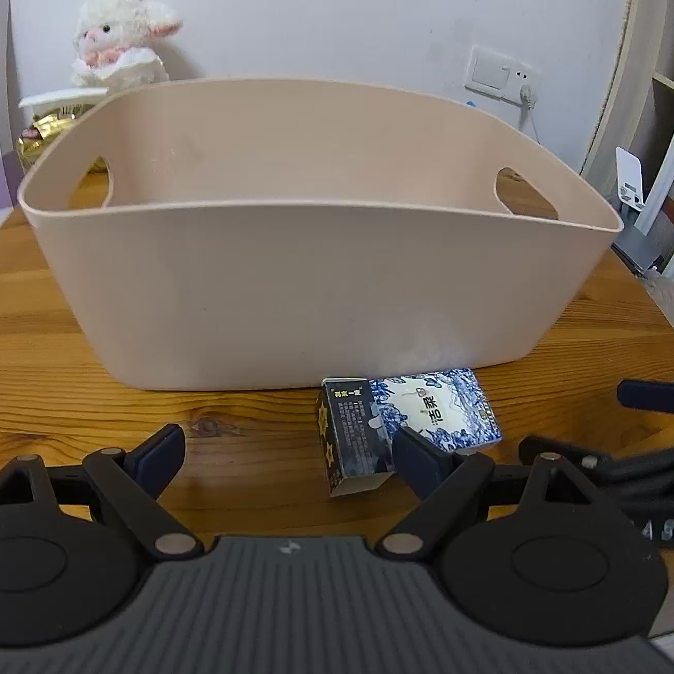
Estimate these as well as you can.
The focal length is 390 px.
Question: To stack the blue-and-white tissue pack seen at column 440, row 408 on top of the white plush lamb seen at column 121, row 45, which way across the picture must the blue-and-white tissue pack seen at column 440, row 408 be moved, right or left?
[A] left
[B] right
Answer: A

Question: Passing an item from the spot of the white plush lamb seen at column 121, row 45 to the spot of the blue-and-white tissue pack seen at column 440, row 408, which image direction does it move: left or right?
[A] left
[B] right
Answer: B

